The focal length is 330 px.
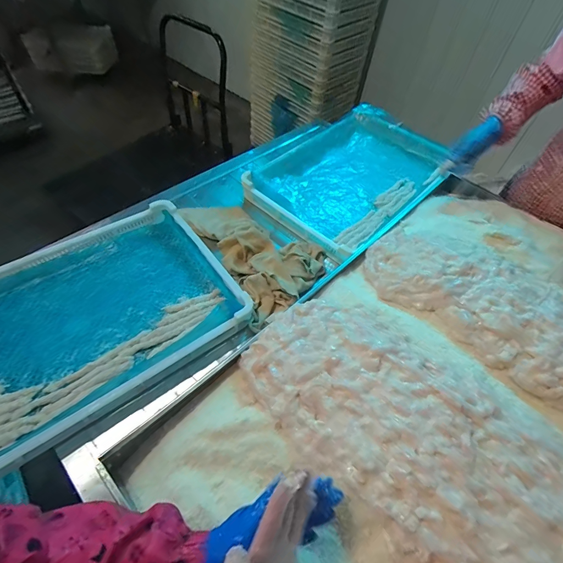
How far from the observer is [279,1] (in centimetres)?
165.7

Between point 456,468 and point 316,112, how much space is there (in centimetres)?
186.7

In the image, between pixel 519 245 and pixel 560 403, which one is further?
pixel 519 245

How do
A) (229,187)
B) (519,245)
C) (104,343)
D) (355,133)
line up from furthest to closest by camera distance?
(355,133) → (229,187) → (519,245) → (104,343)

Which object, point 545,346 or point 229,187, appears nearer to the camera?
point 545,346

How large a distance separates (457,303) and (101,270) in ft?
2.410

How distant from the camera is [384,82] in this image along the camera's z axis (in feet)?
6.380

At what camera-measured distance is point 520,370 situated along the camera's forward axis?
52.8 centimetres

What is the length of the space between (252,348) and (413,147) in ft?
2.994

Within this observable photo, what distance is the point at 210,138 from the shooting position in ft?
7.532

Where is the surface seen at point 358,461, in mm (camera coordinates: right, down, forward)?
(99, 231, 425)

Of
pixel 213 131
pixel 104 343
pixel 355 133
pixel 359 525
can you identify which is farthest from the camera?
pixel 213 131

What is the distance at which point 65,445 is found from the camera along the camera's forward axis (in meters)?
0.542

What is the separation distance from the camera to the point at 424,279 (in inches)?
24.17

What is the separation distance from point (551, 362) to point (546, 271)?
248mm

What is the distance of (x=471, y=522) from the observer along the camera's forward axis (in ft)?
1.273

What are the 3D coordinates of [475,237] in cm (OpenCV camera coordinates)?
(42.4, -9.7, 72.1)

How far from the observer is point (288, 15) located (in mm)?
1692

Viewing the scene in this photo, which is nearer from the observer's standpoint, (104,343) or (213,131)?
(104,343)

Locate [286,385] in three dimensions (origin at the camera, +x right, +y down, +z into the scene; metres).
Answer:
(0.008, 0.161, 0.513)

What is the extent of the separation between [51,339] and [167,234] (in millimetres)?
325

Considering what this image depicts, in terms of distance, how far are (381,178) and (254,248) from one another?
493mm

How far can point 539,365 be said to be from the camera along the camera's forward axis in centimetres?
51.8
